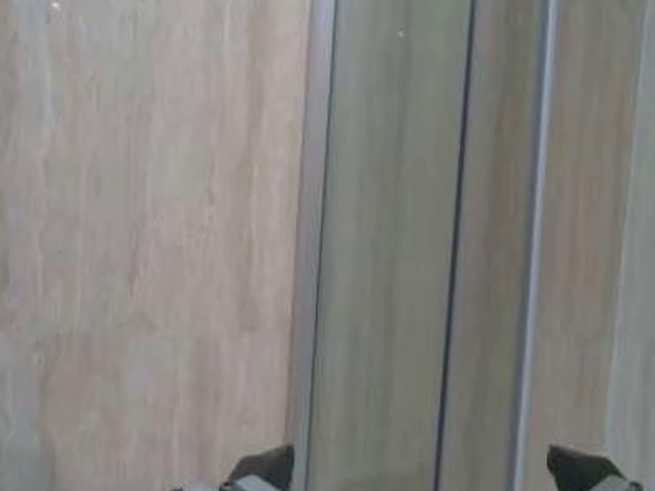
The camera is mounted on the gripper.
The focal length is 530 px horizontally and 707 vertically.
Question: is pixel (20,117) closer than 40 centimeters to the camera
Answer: No

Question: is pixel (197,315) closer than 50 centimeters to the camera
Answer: No

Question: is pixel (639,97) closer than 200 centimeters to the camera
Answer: Yes

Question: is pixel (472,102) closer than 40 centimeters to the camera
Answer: No

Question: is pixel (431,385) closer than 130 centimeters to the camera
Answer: Yes

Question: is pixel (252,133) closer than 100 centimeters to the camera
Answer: Yes

